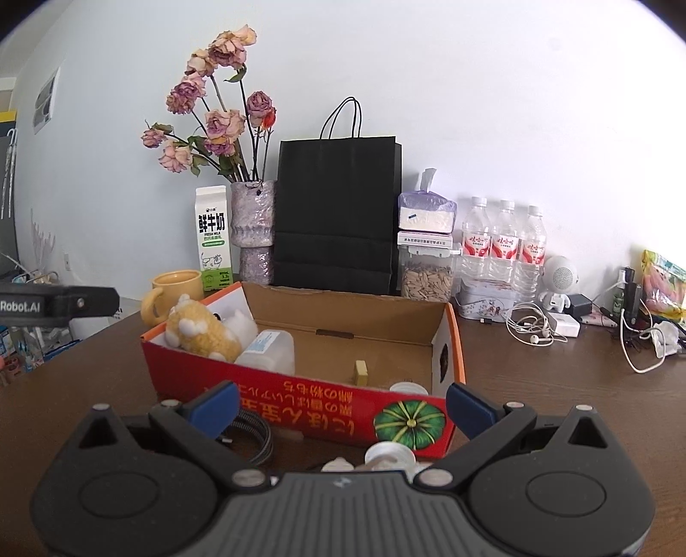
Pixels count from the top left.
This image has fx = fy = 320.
Guess how far the spot at pixel (94,387) is from the lens. I need it in centimeters.

Roughly 31.4 cm.

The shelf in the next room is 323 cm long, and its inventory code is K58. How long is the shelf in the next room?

The shelf in the next room is 323 cm long.

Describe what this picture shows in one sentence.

A robot gripper faces a dark table holding an open box of small items, with flowers, a bag, bottles and cables arranged behind it near a white wall.

Note to self: check how much farther the yellow plush toy located at (202,332) is from the camera than the spot at pixel (260,454). I need it in centimeters.

The gap is 10.0 cm.

Work out how far the spot at pixel (288,53) is from the camera's viewpoint. I need it in centimeters.

It's about 60.4 cm away.

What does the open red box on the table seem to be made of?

It seems to be made of cardboard.

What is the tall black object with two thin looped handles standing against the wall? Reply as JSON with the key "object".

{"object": "shopping bag"}

Which sits further from the lens, the white plastic bottle located at (270,349) or the small yellow block located at (361,371)?

That would be the small yellow block.

